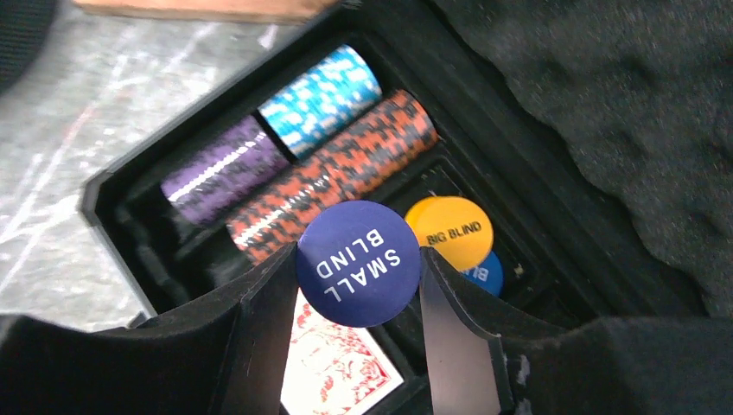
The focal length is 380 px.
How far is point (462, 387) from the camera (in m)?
0.07
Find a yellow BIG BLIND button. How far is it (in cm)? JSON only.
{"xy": [449, 232], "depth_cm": 23.5}
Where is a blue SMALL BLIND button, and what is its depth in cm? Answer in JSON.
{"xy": [359, 262], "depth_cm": 13.8}
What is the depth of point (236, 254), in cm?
24.7
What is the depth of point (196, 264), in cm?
23.9
